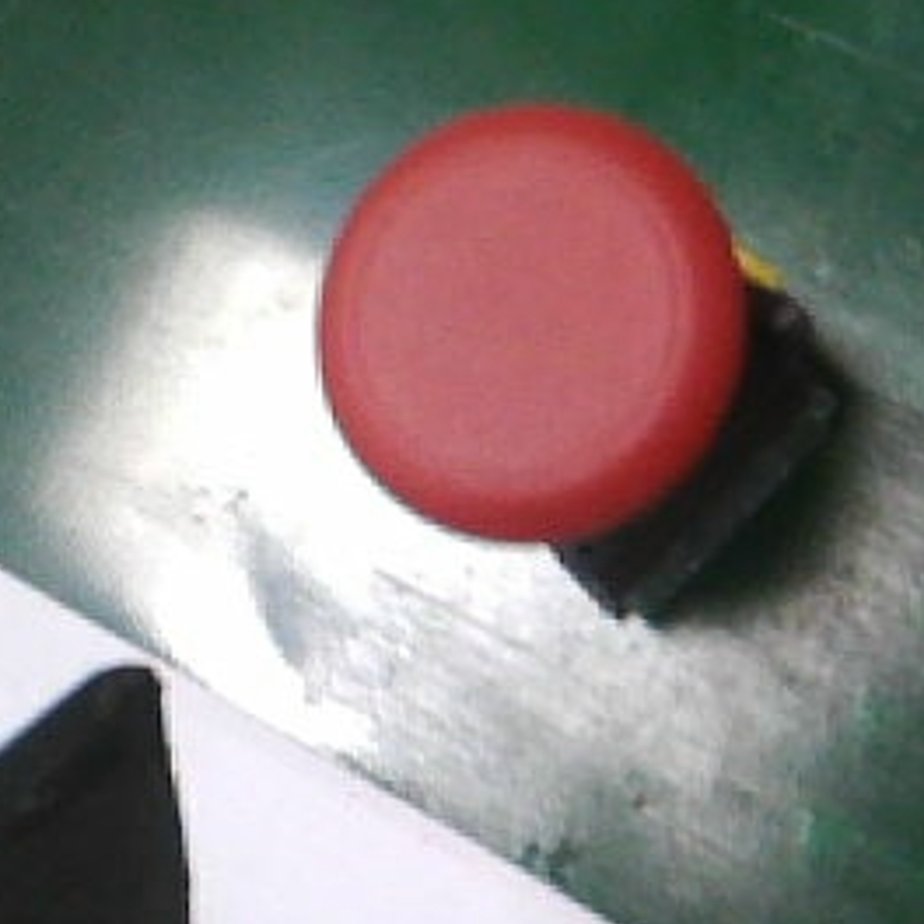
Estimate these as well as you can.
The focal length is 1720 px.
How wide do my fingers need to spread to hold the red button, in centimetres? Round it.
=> I'd estimate 4 centimeters.
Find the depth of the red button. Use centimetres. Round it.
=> That's 15 centimeters.
